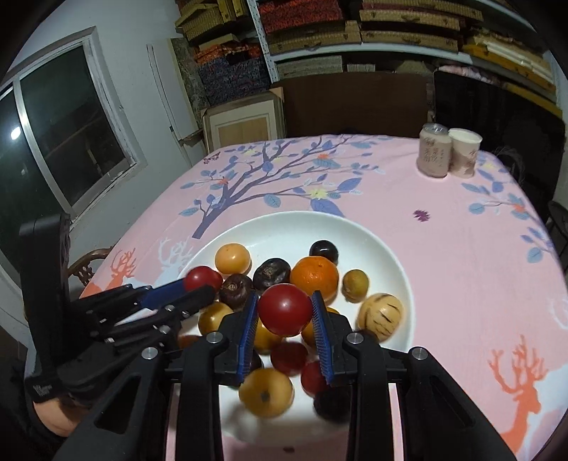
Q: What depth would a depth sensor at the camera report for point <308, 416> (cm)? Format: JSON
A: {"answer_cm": 13}
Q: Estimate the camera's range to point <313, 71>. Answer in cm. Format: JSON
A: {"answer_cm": 97}
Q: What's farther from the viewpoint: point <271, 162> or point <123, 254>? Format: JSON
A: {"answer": "point <271, 162>"}
